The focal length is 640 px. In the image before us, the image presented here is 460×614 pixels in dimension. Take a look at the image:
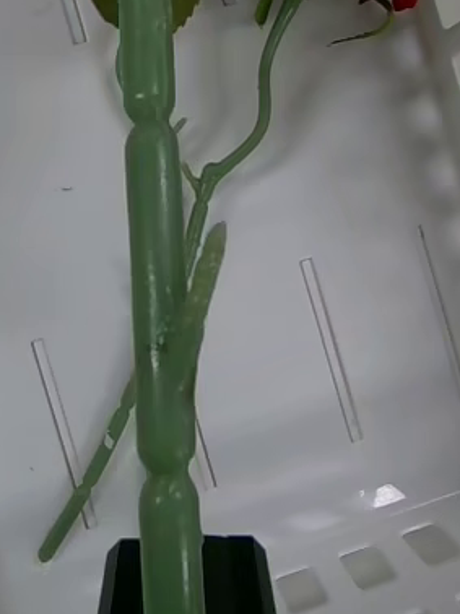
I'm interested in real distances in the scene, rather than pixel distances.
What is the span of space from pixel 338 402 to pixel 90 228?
0.380ft

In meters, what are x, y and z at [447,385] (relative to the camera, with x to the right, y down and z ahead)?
(0.084, 0.030, 0.262)

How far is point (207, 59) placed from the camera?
234 millimetres

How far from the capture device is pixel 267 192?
0.243 metres

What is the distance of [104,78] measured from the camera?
228 millimetres

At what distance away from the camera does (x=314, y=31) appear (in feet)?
0.786

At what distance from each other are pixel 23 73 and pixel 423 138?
0.509ft

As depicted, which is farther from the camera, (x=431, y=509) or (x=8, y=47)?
(x=431, y=509)

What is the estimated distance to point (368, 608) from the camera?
226 millimetres

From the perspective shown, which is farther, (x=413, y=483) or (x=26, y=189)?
(x=413, y=483)

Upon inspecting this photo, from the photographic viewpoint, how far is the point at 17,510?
23.7 cm

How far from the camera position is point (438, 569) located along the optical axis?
9.24 inches

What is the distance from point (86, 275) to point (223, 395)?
2.70 inches

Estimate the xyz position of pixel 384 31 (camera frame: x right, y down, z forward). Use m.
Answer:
(0.060, -0.107, 0.244)

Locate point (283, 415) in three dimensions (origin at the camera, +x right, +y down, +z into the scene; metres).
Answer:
(0.020, 0.040, 0.252)

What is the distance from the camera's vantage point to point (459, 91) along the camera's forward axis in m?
0.240

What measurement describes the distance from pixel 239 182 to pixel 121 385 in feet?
0.289

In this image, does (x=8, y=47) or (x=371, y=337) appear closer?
(x=8, y=47)

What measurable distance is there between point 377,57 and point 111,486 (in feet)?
0.632

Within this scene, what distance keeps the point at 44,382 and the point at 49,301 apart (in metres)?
0.030

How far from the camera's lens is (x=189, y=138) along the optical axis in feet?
0.773
